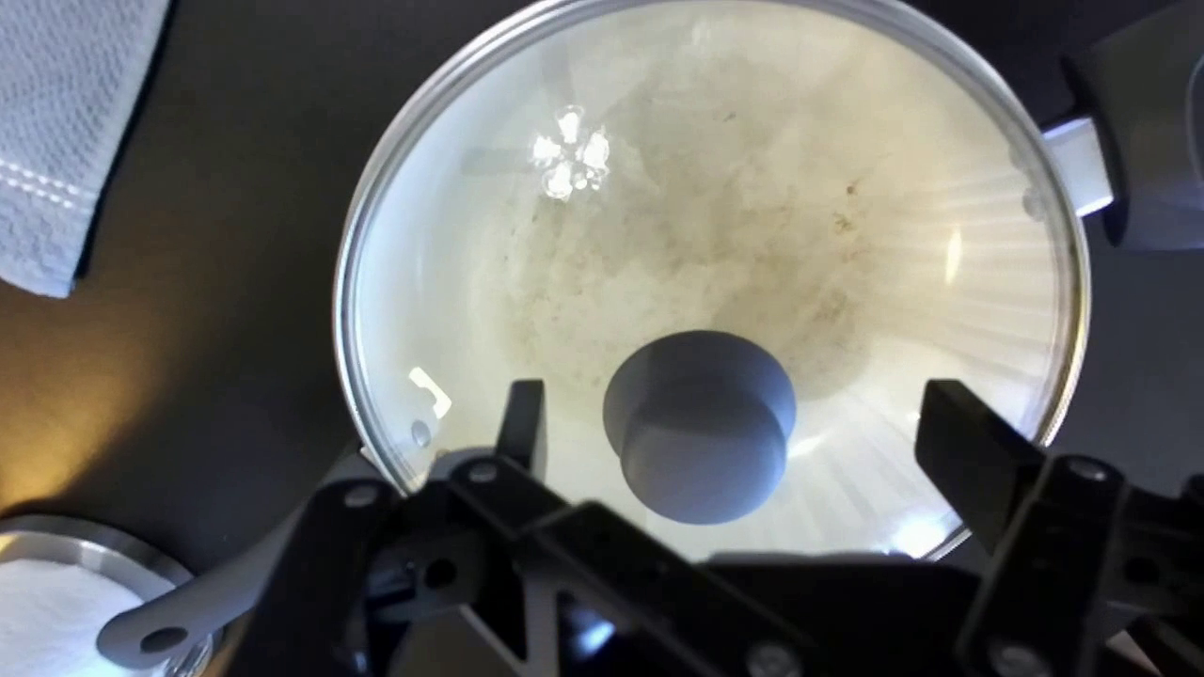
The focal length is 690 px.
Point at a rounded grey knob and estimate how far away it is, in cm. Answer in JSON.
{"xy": [700, 393], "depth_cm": 21.2}
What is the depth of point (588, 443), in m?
0.363
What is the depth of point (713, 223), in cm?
30.4
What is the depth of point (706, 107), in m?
0.278
